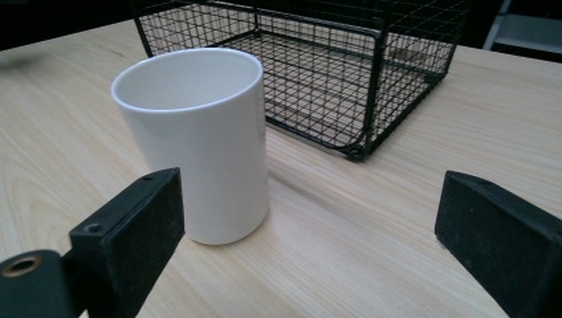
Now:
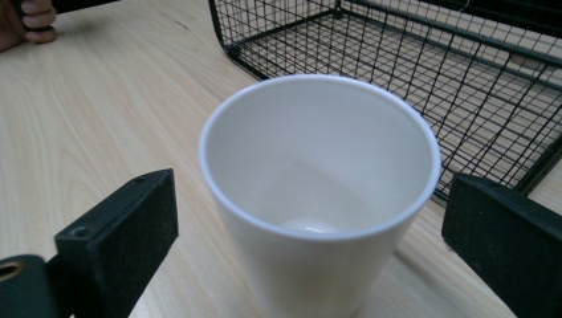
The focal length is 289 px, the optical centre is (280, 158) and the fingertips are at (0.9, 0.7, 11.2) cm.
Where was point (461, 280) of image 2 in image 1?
[342, 197]
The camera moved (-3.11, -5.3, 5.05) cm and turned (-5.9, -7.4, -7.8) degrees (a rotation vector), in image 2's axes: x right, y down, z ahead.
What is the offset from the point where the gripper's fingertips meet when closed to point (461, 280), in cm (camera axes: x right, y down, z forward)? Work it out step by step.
In image 1: (342, 197)
Lens distortion: small
Corrected for the turn = (342, 197) rotated by (5.9, 7.4, 7.8) degrees = (377, 179)
Parallax in y = 179 - 280 = -101 px
Pixels from centre = 179 - 158 = 21 px
Depth = (focal length * move down - pixels from centre * move ahead) / parallax = (289 * (-5.3) - 21 * 5.05) / (-101) = (-1531.7 - 106.05) / (-101) = -1637.75 / (-101) = 16.2 cm
Right of the camera ~ 10.3 cm
Down from the camera ~ 6.9 cm
Offset = (right, down, depth) - fingertips = (10.3, 6.9, 16.2) - (0.9, 0.7, 11.2) = (9.4, 6.2, 5.0) cm
Between the fingers? no
